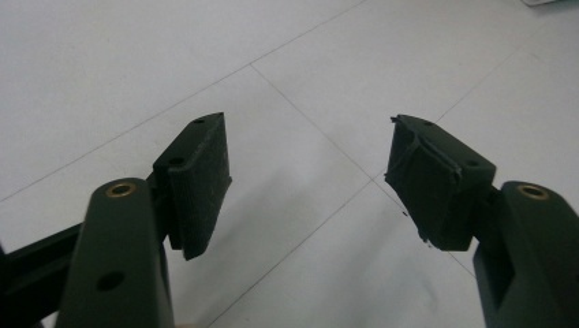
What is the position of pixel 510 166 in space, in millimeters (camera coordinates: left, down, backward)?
(-109, 1, -145)

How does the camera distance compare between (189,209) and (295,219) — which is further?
(295,219)

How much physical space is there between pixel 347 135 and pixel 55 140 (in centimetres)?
14.0

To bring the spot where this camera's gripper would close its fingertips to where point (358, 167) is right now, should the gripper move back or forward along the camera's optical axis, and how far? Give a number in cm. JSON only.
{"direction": "forward", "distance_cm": 3.3}

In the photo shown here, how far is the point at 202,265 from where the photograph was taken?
116mm

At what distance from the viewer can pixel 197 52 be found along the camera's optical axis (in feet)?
0.558

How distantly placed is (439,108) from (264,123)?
0.095 m

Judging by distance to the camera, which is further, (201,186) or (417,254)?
(417,254)

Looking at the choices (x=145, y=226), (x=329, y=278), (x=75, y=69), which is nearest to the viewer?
(x=145, y=226)

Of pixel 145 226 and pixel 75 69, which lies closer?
pixel 145 226

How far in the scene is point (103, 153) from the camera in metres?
0.137

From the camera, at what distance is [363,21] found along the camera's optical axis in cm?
19.1

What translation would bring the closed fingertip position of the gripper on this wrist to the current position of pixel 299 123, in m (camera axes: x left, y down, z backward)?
(0.000, -0.016, -0.043)

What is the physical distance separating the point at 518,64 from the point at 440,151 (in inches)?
5.82

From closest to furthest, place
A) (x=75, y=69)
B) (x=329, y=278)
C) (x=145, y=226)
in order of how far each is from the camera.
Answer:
(x=145, y=226), (x=329, y=278), (x=75, y=69)

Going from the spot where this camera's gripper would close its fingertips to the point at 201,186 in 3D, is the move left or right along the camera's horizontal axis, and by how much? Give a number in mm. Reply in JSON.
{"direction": "left", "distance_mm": 29}

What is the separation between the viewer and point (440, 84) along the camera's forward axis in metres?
0.168

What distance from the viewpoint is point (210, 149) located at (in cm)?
9.0

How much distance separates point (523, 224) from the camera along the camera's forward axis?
0.204ft

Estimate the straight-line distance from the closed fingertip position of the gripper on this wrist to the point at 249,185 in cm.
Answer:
3.7

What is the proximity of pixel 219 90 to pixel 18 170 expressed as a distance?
9.7cm

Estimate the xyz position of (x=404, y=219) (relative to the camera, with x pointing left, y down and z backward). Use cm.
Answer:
(-5.1, 2.4, -13.0)

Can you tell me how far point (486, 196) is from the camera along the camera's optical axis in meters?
0.078

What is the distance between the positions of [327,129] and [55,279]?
0.391 feet

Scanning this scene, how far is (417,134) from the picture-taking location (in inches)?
3.62

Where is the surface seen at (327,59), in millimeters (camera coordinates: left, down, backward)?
(-22, -61, -173)
